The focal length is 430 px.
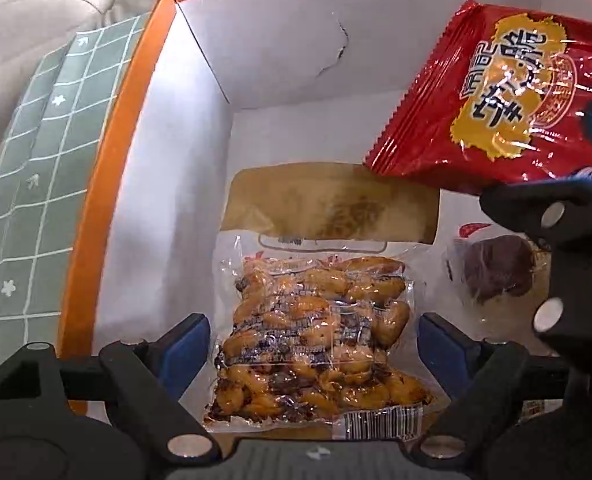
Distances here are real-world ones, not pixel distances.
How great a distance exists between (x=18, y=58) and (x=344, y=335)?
602 mm

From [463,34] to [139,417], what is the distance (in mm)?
162

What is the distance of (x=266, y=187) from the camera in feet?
0.534

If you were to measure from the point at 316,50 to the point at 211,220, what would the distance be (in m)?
0.116

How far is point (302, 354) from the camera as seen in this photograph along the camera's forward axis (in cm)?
13.2

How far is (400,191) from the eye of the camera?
15.4cm

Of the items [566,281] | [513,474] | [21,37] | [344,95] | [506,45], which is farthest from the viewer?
[21,37]

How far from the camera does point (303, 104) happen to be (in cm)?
27.2

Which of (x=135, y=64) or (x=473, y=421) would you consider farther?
(x=135, y=64)

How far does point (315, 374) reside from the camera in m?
0.129

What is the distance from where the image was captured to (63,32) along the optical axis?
1.537 ft

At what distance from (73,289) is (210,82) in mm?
167

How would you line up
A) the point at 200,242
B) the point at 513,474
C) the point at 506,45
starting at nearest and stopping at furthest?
1. the point at 513,474
2. the point at 506,45
3. the point at 200,242

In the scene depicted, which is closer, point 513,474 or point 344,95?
point 513,474

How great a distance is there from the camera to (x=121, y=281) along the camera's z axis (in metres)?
0.147

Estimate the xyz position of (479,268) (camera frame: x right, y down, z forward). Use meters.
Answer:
(0.088, 0.014, 0.193)

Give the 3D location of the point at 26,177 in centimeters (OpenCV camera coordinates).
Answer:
(-23.7, -5.1, 32.0)

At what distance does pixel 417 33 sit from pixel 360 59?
0.038 m

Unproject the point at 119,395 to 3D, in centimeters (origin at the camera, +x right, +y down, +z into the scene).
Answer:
(-3.6, 3.2, 7.8)

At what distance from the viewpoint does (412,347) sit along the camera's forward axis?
13.8 cm

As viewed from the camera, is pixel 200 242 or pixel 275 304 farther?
pixel 200 242

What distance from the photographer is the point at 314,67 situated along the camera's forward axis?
0.802 feet

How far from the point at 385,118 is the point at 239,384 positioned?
188 mm
